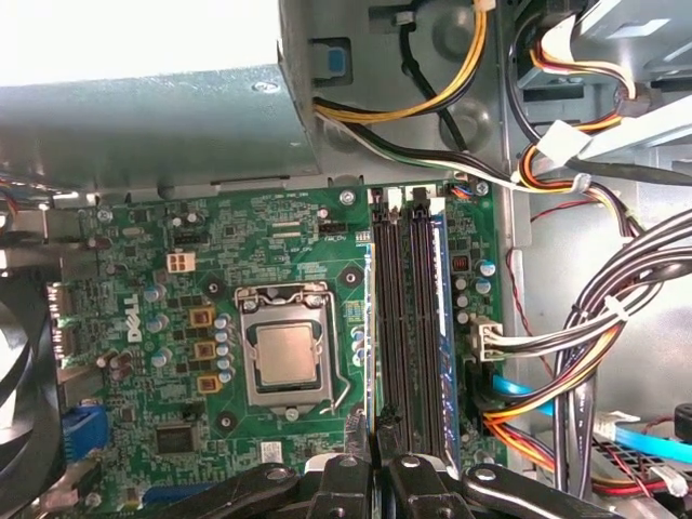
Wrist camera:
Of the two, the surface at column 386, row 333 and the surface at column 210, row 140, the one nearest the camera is the surface at column 210, row 140.
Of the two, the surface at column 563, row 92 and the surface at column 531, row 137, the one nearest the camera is the surface at column 531, row 137.
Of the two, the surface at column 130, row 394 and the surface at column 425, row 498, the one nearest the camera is the surface at column 425, row 498.
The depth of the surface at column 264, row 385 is 23.2 cm.
